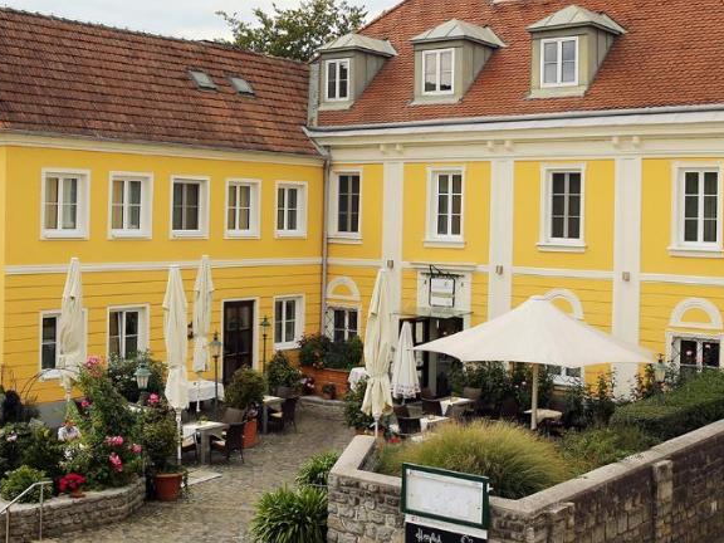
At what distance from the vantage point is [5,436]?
50.0 feet

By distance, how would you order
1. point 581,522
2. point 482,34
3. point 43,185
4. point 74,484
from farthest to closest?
1. point 482,34
2. point 43,185
3. point 74,484
4. point 581,522

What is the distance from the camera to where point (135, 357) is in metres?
20.8

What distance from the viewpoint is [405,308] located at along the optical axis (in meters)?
24.6

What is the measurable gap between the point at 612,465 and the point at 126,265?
1221cm

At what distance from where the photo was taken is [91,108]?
69.9ft

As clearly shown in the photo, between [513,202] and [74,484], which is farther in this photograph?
[513,202]

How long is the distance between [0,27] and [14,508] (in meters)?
11.6

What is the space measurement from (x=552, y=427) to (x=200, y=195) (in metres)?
9.76

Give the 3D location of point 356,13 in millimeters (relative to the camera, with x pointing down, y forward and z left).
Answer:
(-10358, 40997, 225)

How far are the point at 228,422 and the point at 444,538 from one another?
7585 millimetres

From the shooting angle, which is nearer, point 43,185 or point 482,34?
point 43,185

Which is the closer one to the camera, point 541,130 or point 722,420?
point 722,420

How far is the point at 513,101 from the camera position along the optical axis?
23.0m

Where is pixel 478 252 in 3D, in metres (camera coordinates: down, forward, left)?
(-0.45, 23.38, -2.63)

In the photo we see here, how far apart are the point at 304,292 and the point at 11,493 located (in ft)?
41.5

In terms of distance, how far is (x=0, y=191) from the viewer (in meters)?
19.7

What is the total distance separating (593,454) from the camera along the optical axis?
14143 mm

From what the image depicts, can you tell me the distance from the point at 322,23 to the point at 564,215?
20626 mm

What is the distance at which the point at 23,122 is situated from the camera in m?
19.8

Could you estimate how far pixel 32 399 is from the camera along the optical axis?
66.1ft

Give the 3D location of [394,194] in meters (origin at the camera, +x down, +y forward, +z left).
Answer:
(-1.87, 24.83, -0.77)

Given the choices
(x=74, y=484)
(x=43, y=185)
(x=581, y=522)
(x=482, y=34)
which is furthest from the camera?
(x=482, y=34)
